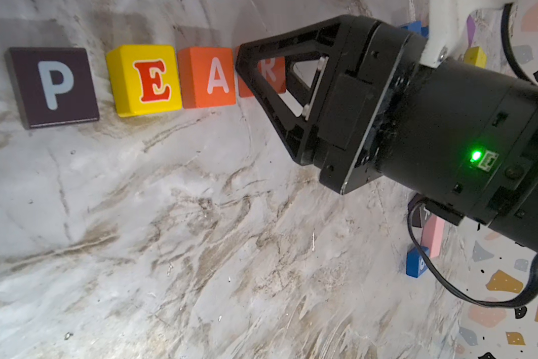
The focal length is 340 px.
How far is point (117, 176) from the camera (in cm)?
18.2
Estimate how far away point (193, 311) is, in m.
0.230
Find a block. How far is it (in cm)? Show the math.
Location: (142, 67)
Endpoints: (111, 83), (177, 73)
Apparent size = sqrt((177 - 111)**2 + (83 - 73)**2) = 67 px
Physical size ~ 3.2 cm
Depth = focal length * physical size / apparent size = 340 * 3.2 / 67 = 16.2 cm
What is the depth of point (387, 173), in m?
0.166
